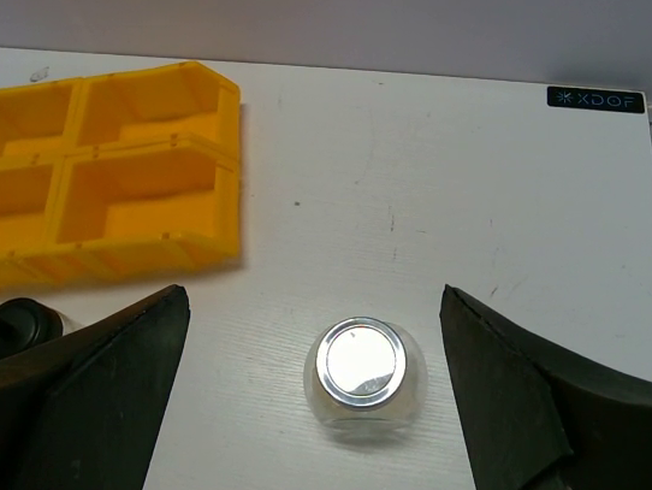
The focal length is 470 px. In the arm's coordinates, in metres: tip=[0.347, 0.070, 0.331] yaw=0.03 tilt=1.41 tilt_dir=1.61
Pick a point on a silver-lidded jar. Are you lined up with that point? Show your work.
Silver-lidded jar: at (366, 369)
Spot straight below the gripper: (359, 423)
Error right in the picture ≈ 0.008 m
Error up in the picture ≈ 0.034 m
Picture right, in the arm's axes = (cos(yaw), sin(yaw)) = (cos(0.03), sin(0.03)) = (1.000, 0.030)
Picture up, in the arm's axes = (-sin(yaw), cos(yaw)) = (-0.030, 1.000)
Move = error right × picture right + error up × picture up = 0.008 × (1.000, 0.030) + 0.034 × (-0.030, 1.000) = (0.007, 0.034) m
Goal = tip + move = (0.347, 0.070) + (0.007, 0.034) = (0.354, 0.104) m
Distance to move = √(0.007² + 0.034²) = 0.035 m
Lined up (within 0.02 m)? 0.035 ≥ 0.02, so no
